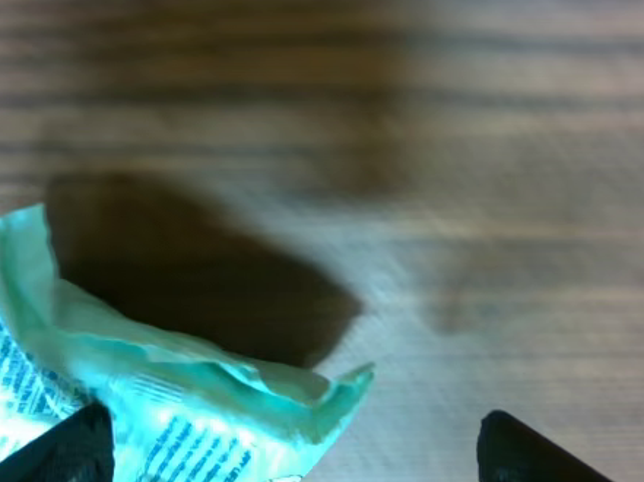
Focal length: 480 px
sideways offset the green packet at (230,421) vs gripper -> 1.5 cm left
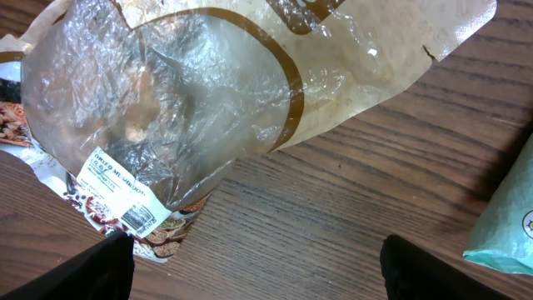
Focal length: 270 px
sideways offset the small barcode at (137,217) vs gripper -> 6.7 cm left
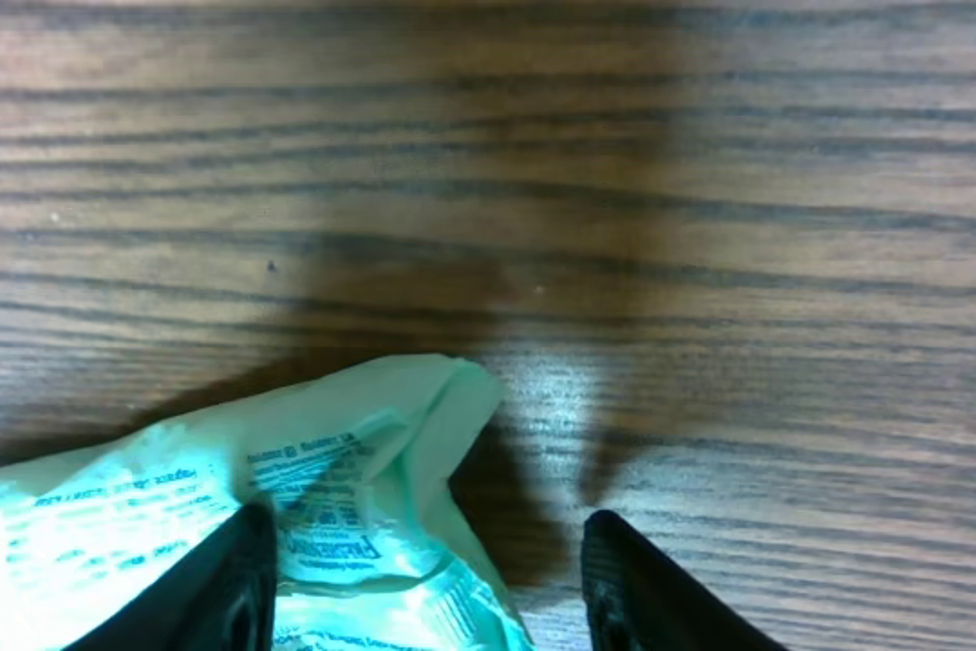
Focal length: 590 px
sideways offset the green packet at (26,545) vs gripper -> 7.2 cm left
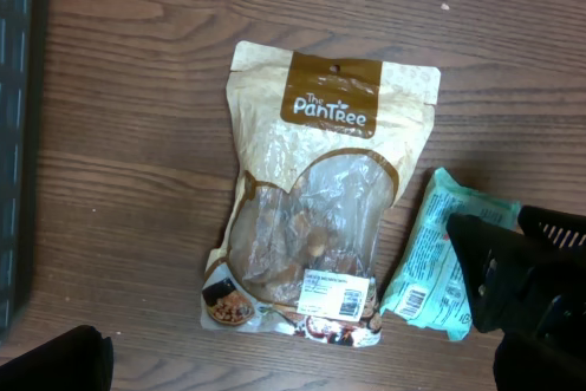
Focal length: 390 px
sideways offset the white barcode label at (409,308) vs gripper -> 9.3 cm right
